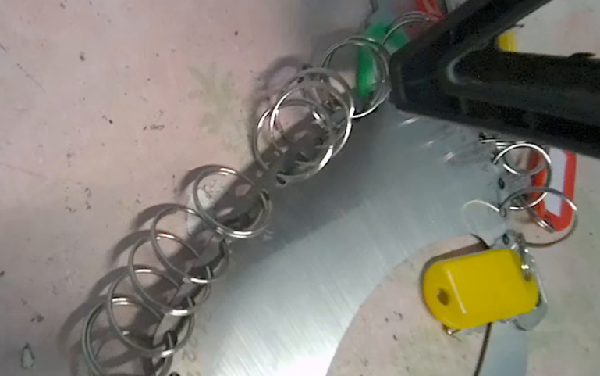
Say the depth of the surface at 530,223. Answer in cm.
It's about 24.1 centimetres away.
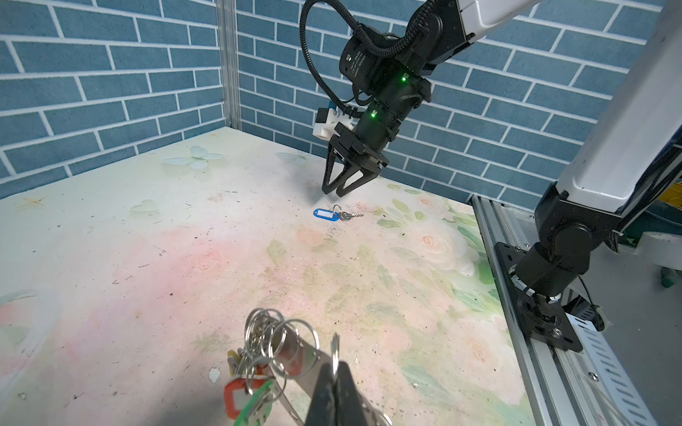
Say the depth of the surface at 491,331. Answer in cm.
It's about 31.6 centimetres away.
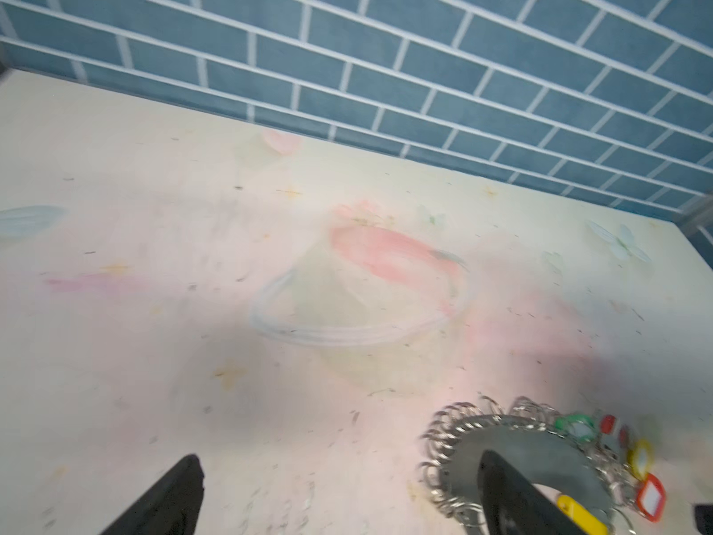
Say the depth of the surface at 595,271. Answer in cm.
It's about 48.1 centimetres away.
